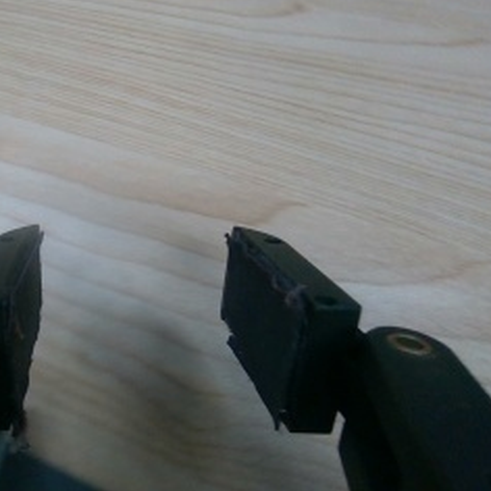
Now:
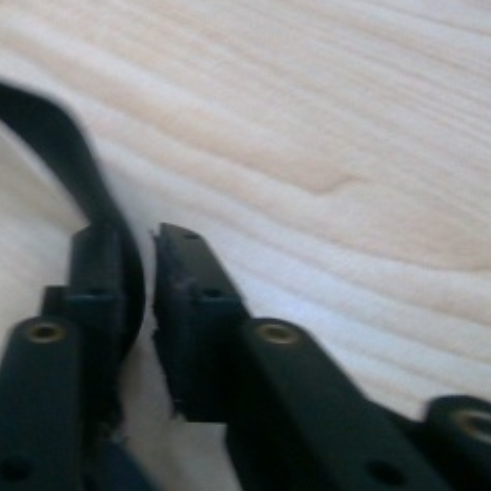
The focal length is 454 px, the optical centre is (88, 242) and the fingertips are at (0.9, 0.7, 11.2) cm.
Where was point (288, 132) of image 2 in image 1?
[217, 168]
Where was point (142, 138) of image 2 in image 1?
[71, 198]
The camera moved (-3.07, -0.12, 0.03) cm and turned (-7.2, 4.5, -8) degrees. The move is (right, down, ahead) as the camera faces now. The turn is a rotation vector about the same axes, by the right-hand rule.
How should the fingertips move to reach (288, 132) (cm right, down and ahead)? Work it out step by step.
Match in image 1: (217, 168)
Lens distortion: small
Without the rotation = (217, 168) rotated by (7.2, -4.5, 8) degrees = (195, 127)
Parallax in x = 195 - 288 = -93 px
Pixels from centre = 195 - 88 = 107 px
Depth = (focal length * move right - pixels from centre * move ahead) / parallax = (454 * (-3.07) - 107 * 0.03) / (-93) = (-1393.78 - 3.21) / (-93) = -1396.99 / (-93) = 15.0 cm
Right of the camera = (x - centre x) * depth / focal length = (288 - 88) * 15.0 / 454 = 6.6 cm
Down from the camera = (y - centre y) * depth / focal length = (132 - 242) * 15.0 / 454 = -3.6 cm
From the fingertips = (right, down, depth) - fingertips = (6.6, -3.6, 15.0) - (0.9, 0.7, 11.2) = (5.7, -4.3, 3.8) cm
Would closing now pinch that exact spot? no
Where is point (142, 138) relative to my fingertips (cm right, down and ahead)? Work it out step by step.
Match in image 1: (71, 198)
Lens distortion: small
Without the rotation = (71, 198) rotated by (7.2, -4.5, 8) degrees = (45, 135)
Parallax in x = 45 - 142 = -97 px
Pixels from centre = 45 - 88 = -43 px
Depth = (focal length * move right - pixels from centre * move ahead) / parallax = (454 * (-3.07) - (-43) * 0.03) / (-97) = (-1393.78 - (-1.29)) / (-97) = -1392.49 / (-97) = 14.4 cm
Right of the camera = (x - centre x) * depth / focal length = (142 - 88) * 14.4 / 454 = 1.7 cm
Down from the camera = (y - centre y) * depth / focal length = (138 - 242) * 14.4 / 454 = -3.3 cm
From the fingertips = (right, down, depth) - fingertips = (1.7, -3.3, 14.4) - (0.9, 0.7, 11.2) = (0.8, -4.0, 3.2) cm
Would closing now pinch that exact spot? no
